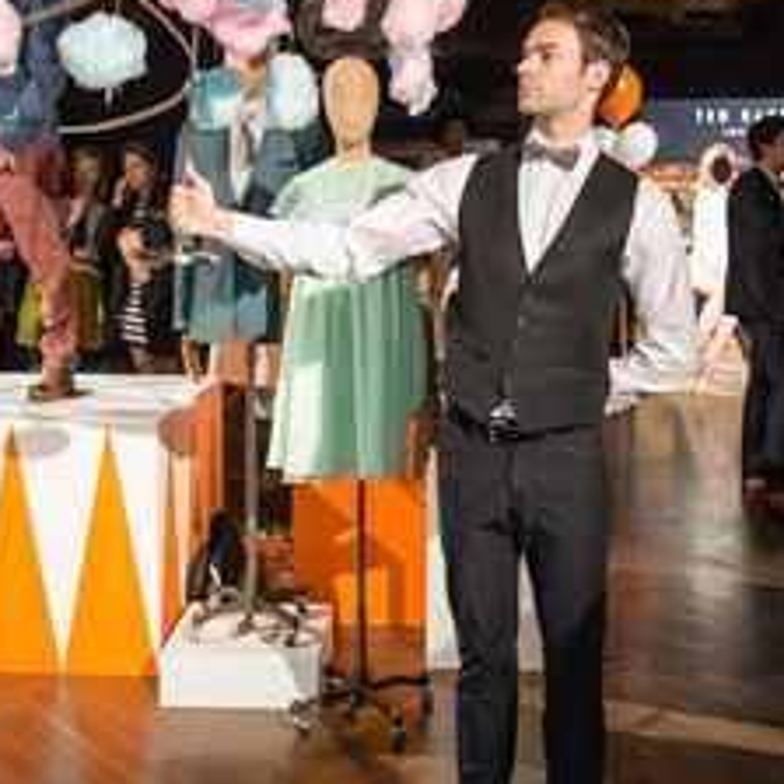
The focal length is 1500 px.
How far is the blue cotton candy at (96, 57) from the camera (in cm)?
333.6
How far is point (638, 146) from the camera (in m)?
4.578
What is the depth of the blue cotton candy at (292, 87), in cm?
352.1
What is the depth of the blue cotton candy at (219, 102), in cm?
337.2
